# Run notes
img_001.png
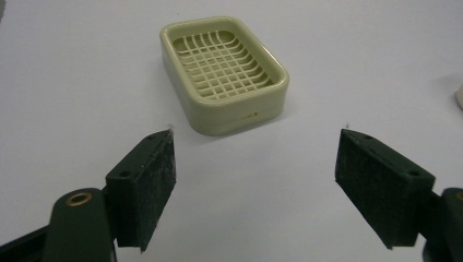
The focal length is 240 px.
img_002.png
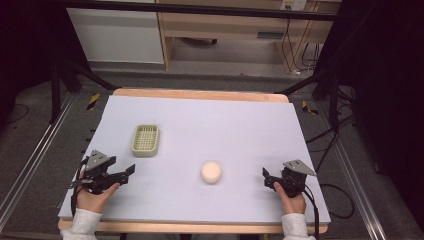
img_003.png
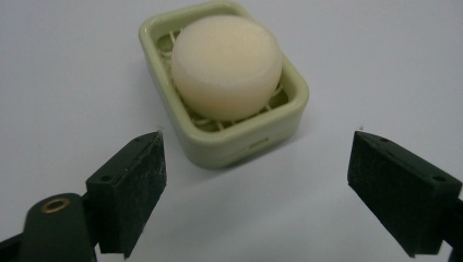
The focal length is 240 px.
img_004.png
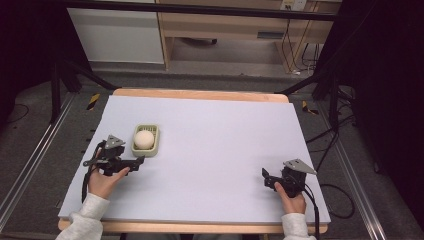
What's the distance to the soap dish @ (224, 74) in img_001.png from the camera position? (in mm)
About 210 mm

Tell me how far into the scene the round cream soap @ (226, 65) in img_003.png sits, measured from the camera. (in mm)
About 134 mm

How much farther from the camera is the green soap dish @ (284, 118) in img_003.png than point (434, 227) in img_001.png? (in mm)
77 mm

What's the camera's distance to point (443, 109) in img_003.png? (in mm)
About 182 mm

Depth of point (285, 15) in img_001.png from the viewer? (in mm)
About 325 mm

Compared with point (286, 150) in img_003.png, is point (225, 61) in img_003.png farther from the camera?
No

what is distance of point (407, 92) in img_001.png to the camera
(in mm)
About 239 mm

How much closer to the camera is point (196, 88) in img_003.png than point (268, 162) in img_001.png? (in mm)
45 mm

